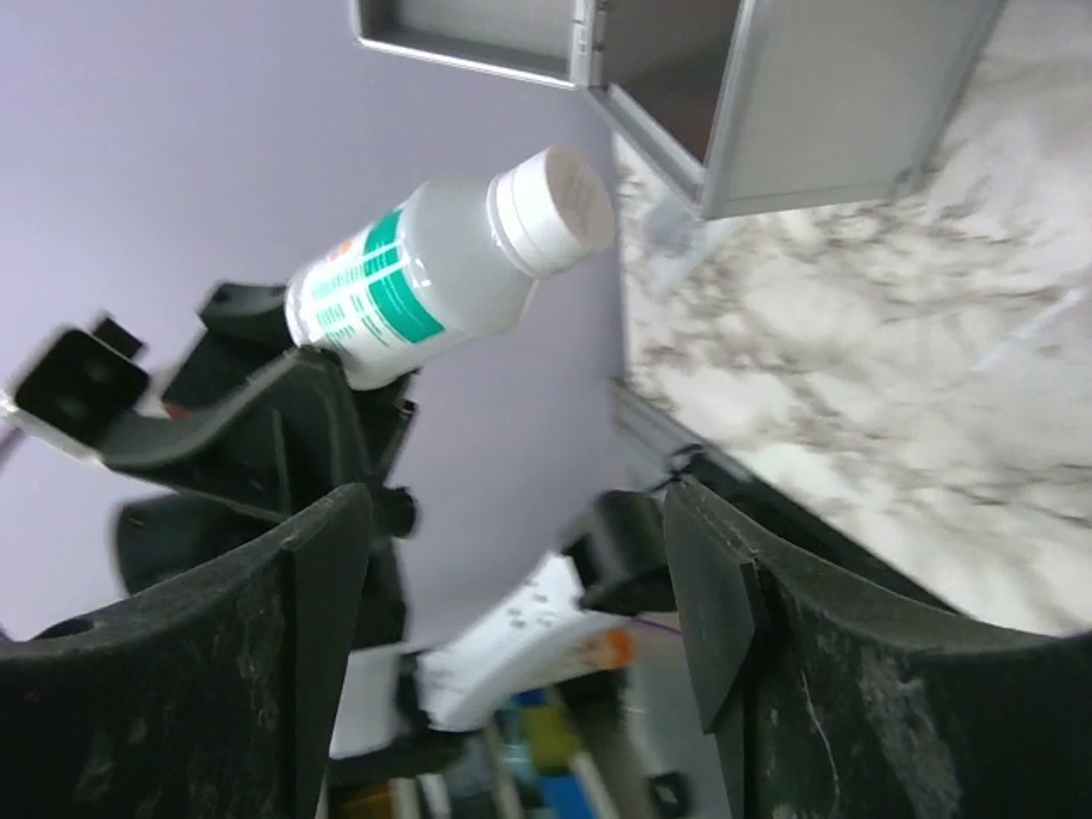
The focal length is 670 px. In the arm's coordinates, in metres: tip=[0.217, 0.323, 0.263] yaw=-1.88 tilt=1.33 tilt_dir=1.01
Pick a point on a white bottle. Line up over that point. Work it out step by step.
White bottle: pixel (441, 273)
Going straight down, the gripper lands: right of the image
Gap right in the image ≈ -0.050 m
Gap up in the image ≈ 0.031 m
Image right, in the arm's axes = (cos(yaw), sin(yaw)) = (cos(-1.88), sin(-1.88)) = (-0.304, -0.953)
Image up, in the arm's axes = (-sin(yaw), cos(yaw)) = (0.953, -0.304)
Move = gap right × image right + gap up × image up = -0.050 × (-0.304, -0.953) + 0.031 × (0.953, -0.304) = (0.045, 0.038) m
Target = tip + move = (0.217, 0.323) + (0.045, 0.038) = (0.262, 0.361) m
Length of the move = √(0.045² + 0.038²) = 0.059 m
Already lined up (within 0.02 m)? 0.059 ≥ 0.02, so no
